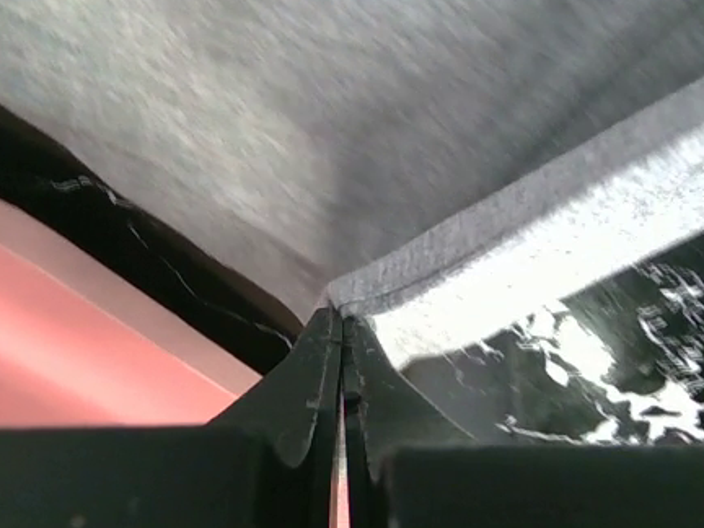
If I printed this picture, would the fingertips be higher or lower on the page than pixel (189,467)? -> higher
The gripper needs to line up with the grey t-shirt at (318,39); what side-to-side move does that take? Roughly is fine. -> left by 7 mm
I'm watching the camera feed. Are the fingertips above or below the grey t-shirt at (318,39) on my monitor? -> below
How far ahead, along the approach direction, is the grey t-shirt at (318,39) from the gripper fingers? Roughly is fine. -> approximately 62 mm
